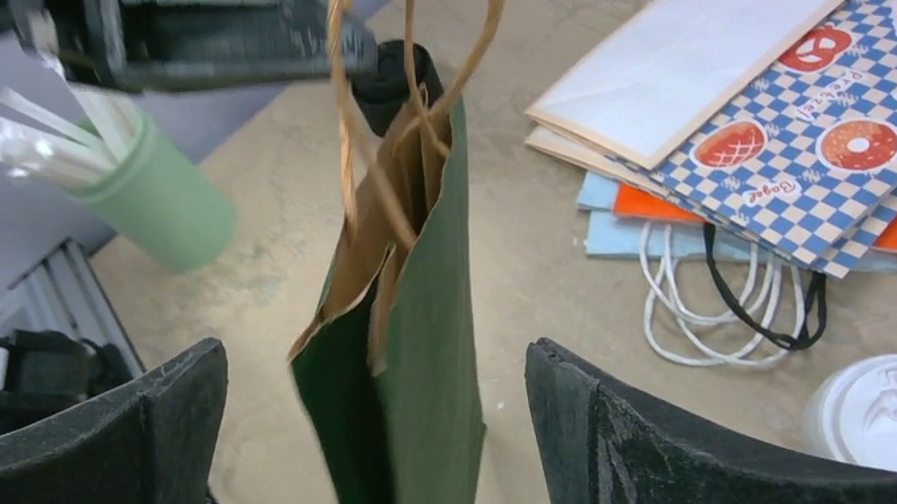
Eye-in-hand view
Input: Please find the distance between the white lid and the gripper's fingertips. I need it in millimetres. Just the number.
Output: 335
